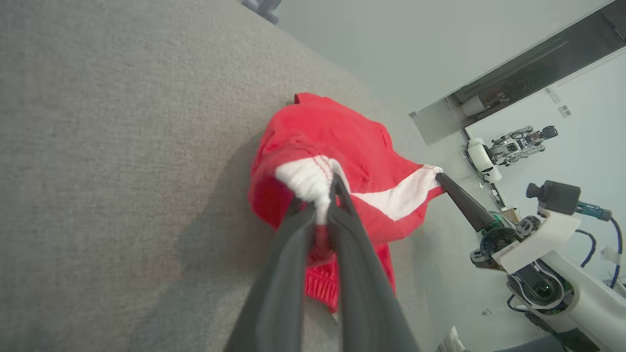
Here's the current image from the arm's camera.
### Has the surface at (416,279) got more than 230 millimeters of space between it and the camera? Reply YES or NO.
YES

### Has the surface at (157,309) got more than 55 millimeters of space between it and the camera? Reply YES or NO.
YES

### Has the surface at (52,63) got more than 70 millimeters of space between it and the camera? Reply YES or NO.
YES

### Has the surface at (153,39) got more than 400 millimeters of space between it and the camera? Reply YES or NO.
NO

